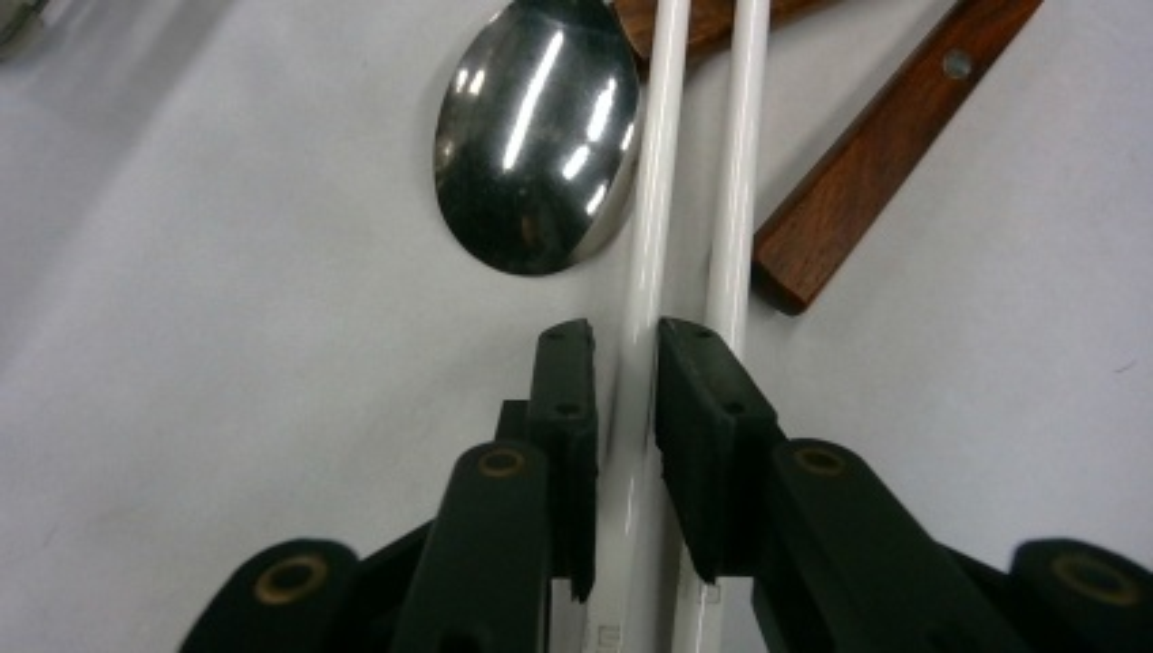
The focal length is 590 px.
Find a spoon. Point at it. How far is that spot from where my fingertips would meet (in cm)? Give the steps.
Where the fingertips would meet: at (626, 366), depth ≈ 11.4 cm
Spoon: at (534, 151), depth ≈ 10.7 cm
Forward = object depth − fingertip depth = 10.7 − 11.4 = -0.7 cm
Right of the fingertips ≈ -1.7 cm
Down from the fingertips ≈ -3.9 cm
Straight-line distance = √(forward² + right² + down²) = √((-0.7)² + (-1.7)² + (-3.9)²) = 4.3 cm
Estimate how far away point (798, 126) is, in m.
0.12
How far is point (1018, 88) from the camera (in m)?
0.13
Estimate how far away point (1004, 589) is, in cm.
5.6
